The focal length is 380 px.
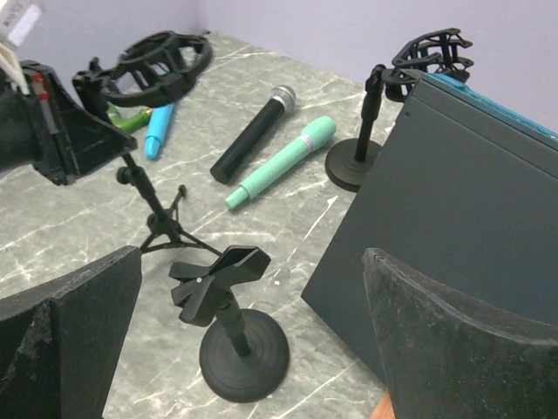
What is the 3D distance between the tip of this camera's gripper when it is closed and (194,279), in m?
0.152

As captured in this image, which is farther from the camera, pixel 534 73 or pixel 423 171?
pixel 534 73

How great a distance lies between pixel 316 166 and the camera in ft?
2.109

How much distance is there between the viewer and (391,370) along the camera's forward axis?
0.376ft

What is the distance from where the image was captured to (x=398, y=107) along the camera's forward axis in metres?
0.723

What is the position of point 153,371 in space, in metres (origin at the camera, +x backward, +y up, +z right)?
(-0.457, -0.198, -0.155)

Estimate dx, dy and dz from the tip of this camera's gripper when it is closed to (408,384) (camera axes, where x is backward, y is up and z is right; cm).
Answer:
(4.7, -2.9, 4.6)

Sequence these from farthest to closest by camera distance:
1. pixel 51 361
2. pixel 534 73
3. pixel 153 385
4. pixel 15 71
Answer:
pixel 534 73 > pixel 153 385 > pixel 15 71 > pixel 51 361

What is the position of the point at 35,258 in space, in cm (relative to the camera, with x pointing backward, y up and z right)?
(-55.3, -7.4, -36.8)

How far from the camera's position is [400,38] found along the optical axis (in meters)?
0.664

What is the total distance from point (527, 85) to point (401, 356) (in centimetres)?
64.4

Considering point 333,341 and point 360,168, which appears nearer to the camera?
point 333,341

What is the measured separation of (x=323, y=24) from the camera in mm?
733

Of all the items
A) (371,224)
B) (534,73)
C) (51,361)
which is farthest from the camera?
(534,73)

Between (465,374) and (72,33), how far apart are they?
2.679 feet

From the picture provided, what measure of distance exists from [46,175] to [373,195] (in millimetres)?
301

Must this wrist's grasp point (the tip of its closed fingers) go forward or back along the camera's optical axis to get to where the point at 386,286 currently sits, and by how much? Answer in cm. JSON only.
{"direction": "back", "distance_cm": 2.8}

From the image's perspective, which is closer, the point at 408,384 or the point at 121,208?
the point at 408,384

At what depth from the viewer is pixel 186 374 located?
1.493 ft

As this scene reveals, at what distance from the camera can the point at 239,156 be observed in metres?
0.621

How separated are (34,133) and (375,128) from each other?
0.549 m

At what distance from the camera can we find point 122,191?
0.622 m

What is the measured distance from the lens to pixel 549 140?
10.50 inches

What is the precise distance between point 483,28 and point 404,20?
12.5cm

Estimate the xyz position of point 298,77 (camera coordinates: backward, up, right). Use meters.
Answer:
(-0.788, 0.275, 0.040)

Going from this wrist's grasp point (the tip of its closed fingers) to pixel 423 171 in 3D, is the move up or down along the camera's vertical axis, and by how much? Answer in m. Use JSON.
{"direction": "up", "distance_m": 0.051}

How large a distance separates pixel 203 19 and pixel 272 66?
0.825 feet
